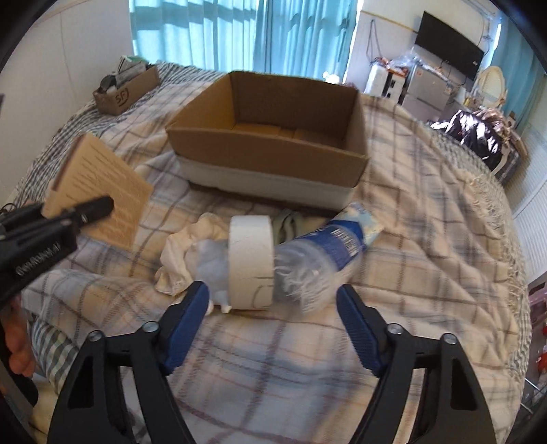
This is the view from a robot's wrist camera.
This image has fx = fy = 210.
In the real scene, the spot at pixel (356,210) and the spot at pixel (303,332) are separated by 15.9 cm, point to point.
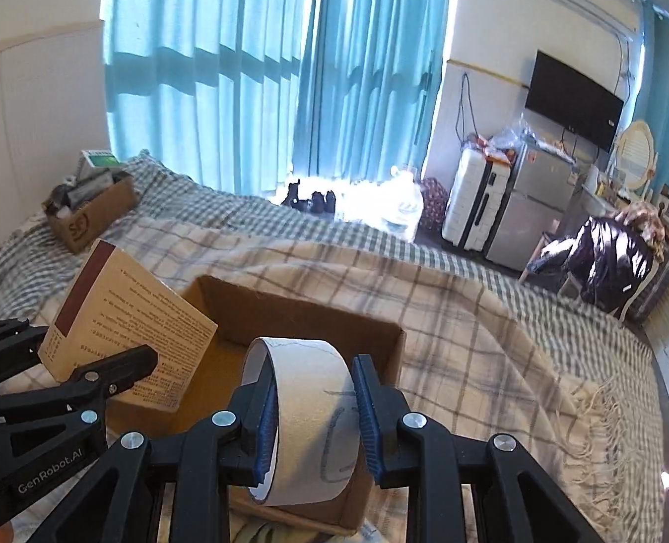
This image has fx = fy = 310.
In the real scene, the spot at pixel (401,160) and the spot at pixel (382,99) are separated by 47.6 cm, point to point.
